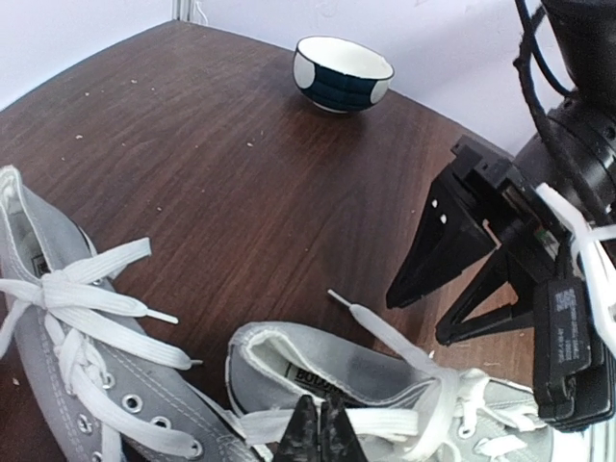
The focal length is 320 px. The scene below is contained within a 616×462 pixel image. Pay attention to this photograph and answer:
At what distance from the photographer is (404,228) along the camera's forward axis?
0.271 m

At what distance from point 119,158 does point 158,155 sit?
3.6 cm

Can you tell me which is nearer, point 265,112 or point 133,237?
point 133,237

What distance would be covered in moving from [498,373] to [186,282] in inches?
9.31

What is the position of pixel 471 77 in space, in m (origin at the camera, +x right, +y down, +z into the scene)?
(0.243, -0.256, 0.424)

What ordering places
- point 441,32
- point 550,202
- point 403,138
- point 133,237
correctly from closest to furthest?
point 550,202, point 133,237, point 403,138, point 441,32

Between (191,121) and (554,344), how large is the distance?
1.067 ft

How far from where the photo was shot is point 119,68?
0.325m

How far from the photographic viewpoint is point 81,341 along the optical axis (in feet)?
0.328

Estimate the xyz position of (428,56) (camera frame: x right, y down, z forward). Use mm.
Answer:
(177, -290, 432)

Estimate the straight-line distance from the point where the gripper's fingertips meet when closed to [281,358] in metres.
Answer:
0.040

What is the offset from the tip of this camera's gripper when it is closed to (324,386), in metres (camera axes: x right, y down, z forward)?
(0.003, 0.013, 0.043)

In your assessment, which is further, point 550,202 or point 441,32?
point 441,32

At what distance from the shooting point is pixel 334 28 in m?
0.456

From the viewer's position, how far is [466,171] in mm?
137

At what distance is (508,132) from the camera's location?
452 millimetres

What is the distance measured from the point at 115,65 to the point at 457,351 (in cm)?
49.8

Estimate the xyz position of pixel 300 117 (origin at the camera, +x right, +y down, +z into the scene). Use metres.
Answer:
(-0.017, -0.132, 0.331)

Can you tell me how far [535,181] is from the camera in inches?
5.03

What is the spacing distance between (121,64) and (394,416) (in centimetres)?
47.1

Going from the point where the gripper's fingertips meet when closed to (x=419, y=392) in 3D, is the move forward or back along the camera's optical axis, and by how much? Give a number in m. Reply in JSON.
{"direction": "forward", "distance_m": 0.032}

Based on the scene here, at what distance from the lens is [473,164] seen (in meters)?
0.134

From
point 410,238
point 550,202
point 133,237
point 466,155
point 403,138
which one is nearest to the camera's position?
point 550,202

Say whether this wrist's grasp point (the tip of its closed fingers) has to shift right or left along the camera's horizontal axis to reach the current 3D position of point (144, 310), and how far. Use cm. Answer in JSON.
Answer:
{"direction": "left", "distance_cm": 7.7}

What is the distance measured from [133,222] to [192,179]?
0.062 m

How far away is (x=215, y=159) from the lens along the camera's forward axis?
0.870ft

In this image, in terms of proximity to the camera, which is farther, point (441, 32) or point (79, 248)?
point (441, 32)
